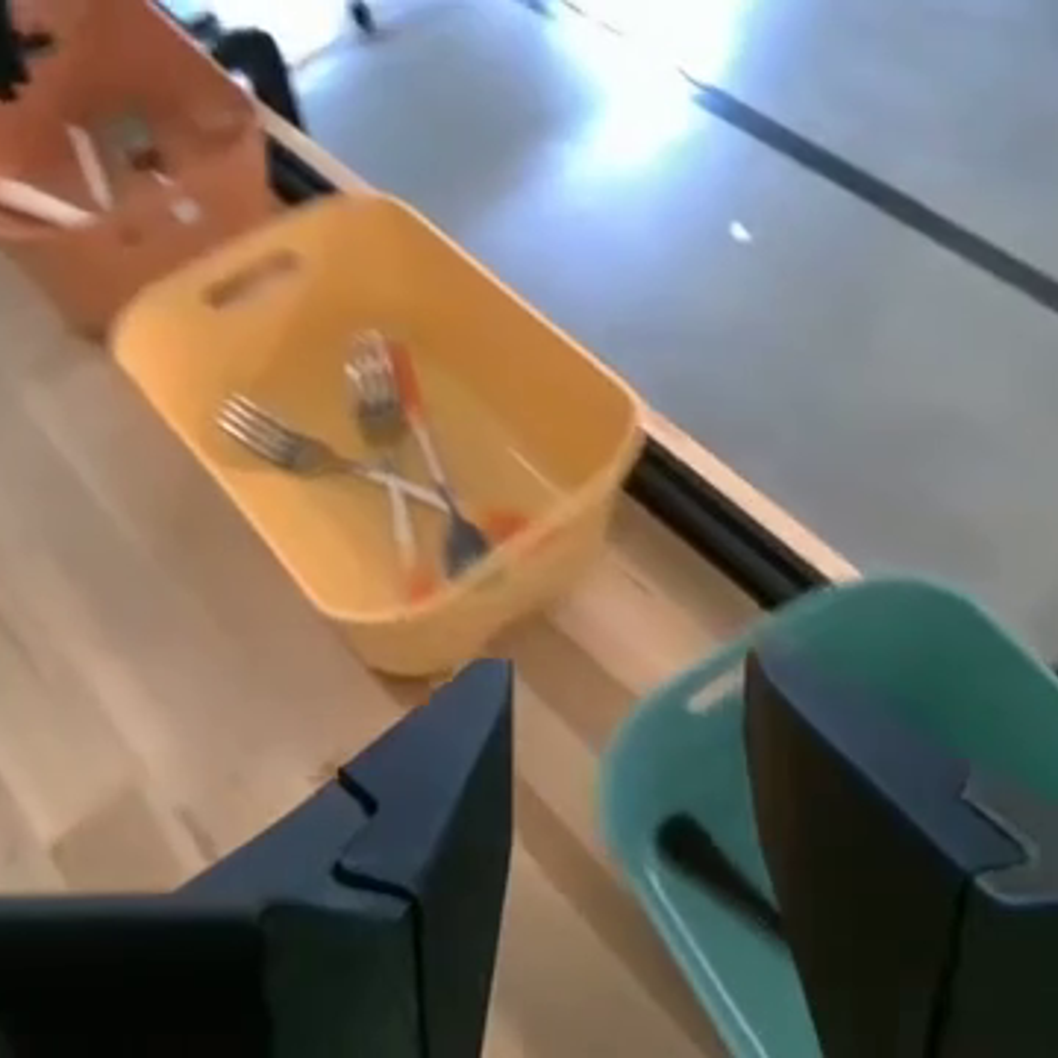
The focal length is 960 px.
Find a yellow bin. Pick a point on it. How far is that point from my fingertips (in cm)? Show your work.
Where the fingertips would meet: pixel (634, 691), depth ≈ 10.9 cm
Yellow bin: pixel (245, 324), depth ≈ 44.5 cm
Ahead = object depth − fingertip depth = 44.5 − 10.9 = 33.6 cm
Right of the fingertips ≈ -14.9 cm
Down from the fingertips ≈ -11.4 cm
Straight-line distance = √(ahead² + right² + down²) = √(33.6² + (-14.9)² + (-11.4)²) = 38.5 cm
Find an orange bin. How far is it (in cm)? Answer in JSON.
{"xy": [121, 69], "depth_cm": 56.9}
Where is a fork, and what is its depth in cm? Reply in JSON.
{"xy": [292, 451], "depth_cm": 44.7}
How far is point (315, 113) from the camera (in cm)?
208.5
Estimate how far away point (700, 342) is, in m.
1.681
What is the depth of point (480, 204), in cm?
190.3
